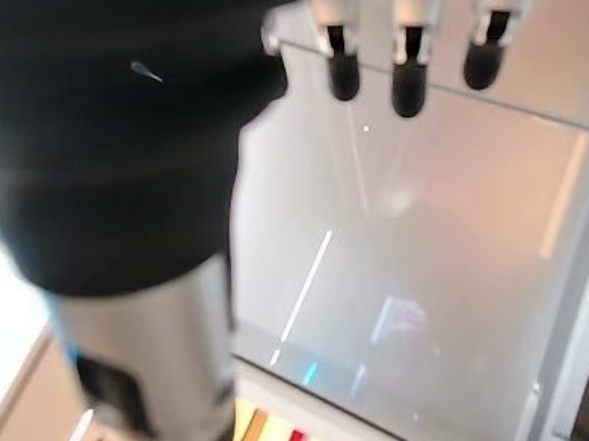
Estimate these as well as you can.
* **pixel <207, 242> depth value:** 7.4cm.
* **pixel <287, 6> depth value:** 6.5cm.
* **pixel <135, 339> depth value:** 7.8cm.
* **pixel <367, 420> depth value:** 49.6cm.
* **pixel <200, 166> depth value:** 6.7cm.
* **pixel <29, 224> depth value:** 6.6cm.
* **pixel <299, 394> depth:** 49.8cm.
